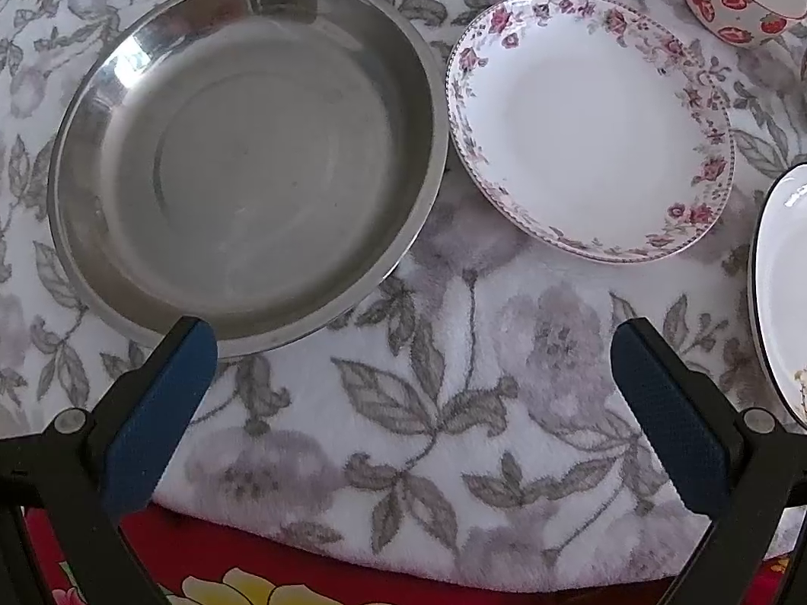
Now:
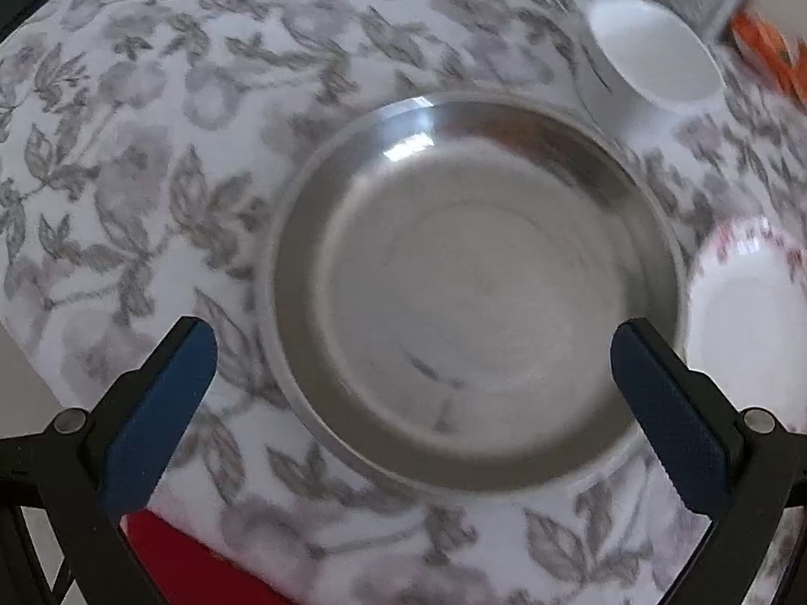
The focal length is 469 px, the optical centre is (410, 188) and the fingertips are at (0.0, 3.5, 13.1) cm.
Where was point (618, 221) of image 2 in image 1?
[362, 42]
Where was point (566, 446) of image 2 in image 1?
[353, 267]
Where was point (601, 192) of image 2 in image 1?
[338, 24]
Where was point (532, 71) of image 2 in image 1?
out of view
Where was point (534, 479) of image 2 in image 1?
[316, 306]
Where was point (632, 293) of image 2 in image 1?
[388, 99]
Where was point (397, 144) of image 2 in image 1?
[146, 61]
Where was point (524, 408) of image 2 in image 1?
[303, 248]
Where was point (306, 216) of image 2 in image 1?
[82, 153]
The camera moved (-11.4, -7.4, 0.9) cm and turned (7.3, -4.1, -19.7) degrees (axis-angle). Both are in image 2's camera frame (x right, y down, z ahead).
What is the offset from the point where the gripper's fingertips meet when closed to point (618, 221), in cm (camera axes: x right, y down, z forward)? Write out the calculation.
In image 1: (362, 42)
Lens distortion: too large to triangulate
Depth by eye ≈ 27.4 cm
Right of the camera ≈ 13.1 cm
Down from the camera ≈ 2.1 cm
From the fingertips = (right, down, depth) − fingertips = (13.1, 2.1, 27.4) − (0.0, 3.5, 13.1) = (13.1, -1.4, 14.3) cm
If I closed now, would that point be between the fingertips? no
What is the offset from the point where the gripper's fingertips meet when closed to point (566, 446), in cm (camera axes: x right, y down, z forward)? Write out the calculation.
In image 1: (353, 267)
Lens distortion: too large to triangulate
Depth by eye ≈ 20.5 cm
Right of the camera ≈ 8.0 cm
Down from the camera ≈ 13.3 cm
From the fingertips = (right, down, depth) − fingertips = (8.0, 13.3, 20.5) − (0.0, 3.5, 13.1) = (8.0, 9.8, 7.4) cm
If I closed now, would that point be between the fingertips? no
